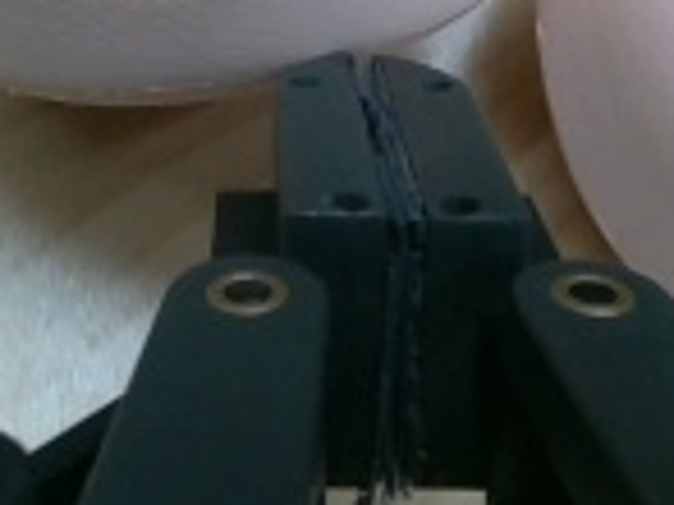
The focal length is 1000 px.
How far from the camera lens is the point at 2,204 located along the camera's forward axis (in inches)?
5.28

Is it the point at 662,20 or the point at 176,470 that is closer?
the point at 176,470

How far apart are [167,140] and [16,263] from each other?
0.089ft

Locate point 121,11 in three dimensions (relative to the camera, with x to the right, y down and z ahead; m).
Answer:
(-0.023, -0.026, 0.104)

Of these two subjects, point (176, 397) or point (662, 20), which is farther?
point (662, 20)

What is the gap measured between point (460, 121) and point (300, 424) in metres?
0.041

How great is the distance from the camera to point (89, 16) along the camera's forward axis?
10.4 cm

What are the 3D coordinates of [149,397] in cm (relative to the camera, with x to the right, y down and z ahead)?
(-1.2, 0.9, 6.5)

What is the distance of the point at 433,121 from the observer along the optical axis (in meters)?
0.093

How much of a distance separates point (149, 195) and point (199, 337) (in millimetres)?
71

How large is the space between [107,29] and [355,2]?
0.089 ft

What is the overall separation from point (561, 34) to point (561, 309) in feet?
0.195

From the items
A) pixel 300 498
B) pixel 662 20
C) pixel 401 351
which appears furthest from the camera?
pixel 662 20

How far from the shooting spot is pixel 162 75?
0.102 metres

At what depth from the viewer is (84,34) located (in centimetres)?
10.5

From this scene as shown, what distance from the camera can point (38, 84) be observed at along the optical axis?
0.110 meters

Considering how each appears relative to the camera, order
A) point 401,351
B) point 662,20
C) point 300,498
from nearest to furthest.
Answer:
1. point 300,498
2. point 401,351
3. point 662,20

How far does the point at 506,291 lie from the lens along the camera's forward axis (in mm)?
78

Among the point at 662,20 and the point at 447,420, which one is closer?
the point at 447,420

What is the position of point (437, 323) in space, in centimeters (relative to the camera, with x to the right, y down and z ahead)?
(0.8, 0.5, 8.0)

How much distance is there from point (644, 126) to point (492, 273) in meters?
0.044

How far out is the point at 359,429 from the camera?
82 millimetres

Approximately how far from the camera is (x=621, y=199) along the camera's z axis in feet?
0.393
